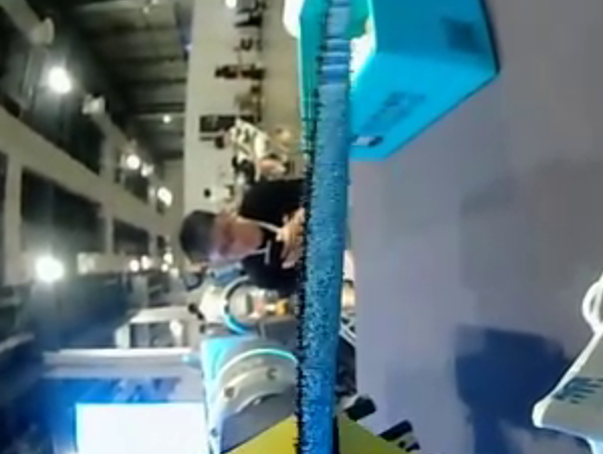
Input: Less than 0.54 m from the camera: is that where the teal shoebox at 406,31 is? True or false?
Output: true
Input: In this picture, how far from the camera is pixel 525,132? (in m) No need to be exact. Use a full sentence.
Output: Looking through the camera, pixel 525,132 is about 0.4 m away.
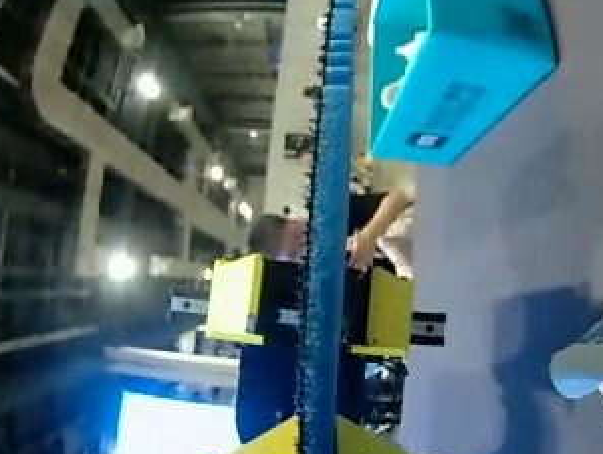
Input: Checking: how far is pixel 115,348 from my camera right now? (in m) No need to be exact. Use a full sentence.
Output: Looking through the camera, pixel 115,348 is about 6.5 m away.
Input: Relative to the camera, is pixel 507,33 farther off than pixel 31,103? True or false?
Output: false
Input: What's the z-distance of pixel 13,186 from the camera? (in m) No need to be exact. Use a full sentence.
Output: Measured from the camera, pixel 13,186 is 4.6 m away.
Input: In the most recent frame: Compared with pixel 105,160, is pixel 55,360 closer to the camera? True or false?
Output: true
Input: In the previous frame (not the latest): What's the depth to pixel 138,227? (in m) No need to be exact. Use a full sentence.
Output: The z-distance from the camera to pixel 138,227 is 7.4 m.
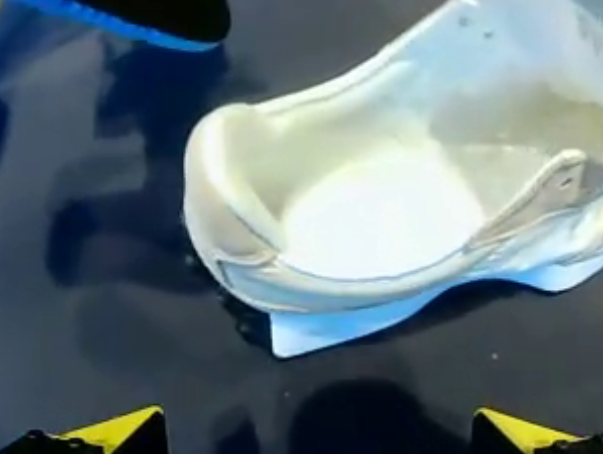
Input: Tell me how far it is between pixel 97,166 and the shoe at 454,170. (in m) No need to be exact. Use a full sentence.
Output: From pixel 97,166 to the shoe at 454,170 it is 0.2 m.
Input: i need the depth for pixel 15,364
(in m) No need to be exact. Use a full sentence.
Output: Looking through the camera, pixel 15,364 is about 0.2 m away.
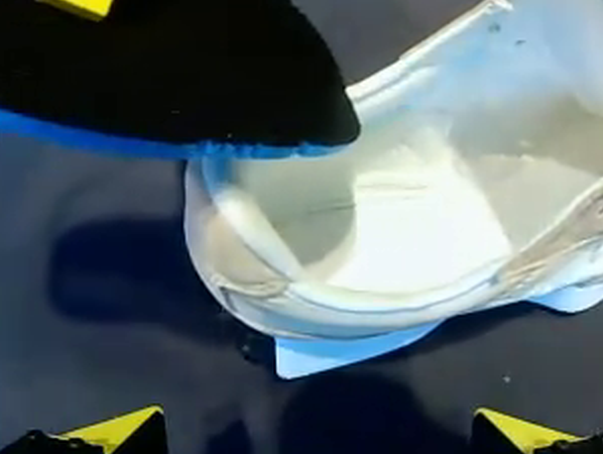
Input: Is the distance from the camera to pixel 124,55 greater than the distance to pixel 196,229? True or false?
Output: false
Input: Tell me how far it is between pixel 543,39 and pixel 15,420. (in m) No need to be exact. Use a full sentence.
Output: The distance separating pixel 543,39 and pixel 15,420 is roughly 0.3 m.
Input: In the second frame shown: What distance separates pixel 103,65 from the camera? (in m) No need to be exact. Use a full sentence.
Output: Pixel 103,65 lies at roughly 6.2 m from the camera.
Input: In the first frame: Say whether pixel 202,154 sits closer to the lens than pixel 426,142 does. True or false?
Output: false
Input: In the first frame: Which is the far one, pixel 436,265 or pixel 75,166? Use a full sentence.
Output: From the camera's viewpoint, the farther of pixel 436,265 and pixel 75,166 is pixel 75,166.
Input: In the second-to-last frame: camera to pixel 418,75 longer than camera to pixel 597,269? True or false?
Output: false
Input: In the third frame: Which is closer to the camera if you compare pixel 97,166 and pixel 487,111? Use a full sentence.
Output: Of pixel 97,166 and pixel 487,111, the one in front from the camera's view is pixel 487,111.
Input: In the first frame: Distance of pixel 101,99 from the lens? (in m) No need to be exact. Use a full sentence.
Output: The depth of pixel 101,99 is 7.3 m.
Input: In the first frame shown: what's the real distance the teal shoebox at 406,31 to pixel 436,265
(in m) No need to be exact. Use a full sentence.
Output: The estimated distance from pixel 436,265 to the teal shoebox at 406,31 is 0.3 m.
